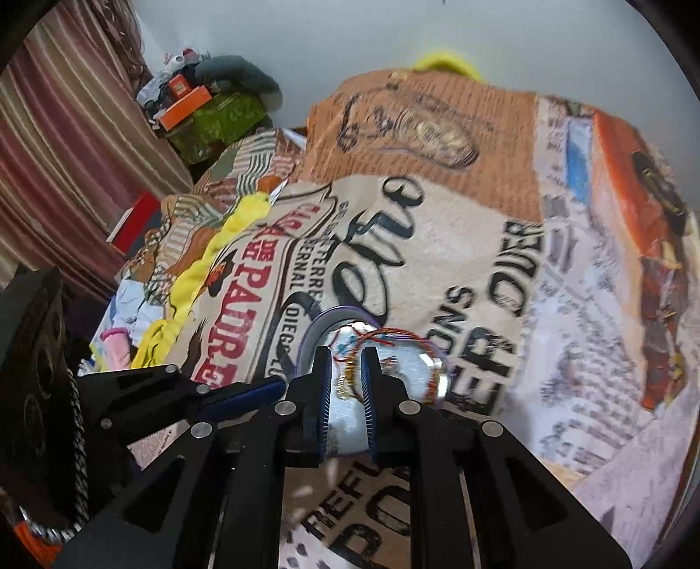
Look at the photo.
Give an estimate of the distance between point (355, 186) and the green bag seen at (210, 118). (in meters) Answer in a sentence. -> The direct distance between point (355, 186) and the green bag seen at (210, 118) works out to 1.27 m.
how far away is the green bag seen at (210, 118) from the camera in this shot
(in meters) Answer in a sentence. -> The range from the camera to the green bag seen at (210, 118) is 1.07 m.
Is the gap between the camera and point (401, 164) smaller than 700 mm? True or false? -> True.
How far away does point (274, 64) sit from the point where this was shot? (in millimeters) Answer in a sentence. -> The camera sees point (274, 64) at a depth of 1039 mm.
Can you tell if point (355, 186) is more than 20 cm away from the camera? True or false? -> True.
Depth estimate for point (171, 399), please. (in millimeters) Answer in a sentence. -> Seen from the camera, point (171, 399) lies at a depth of 113 mm.
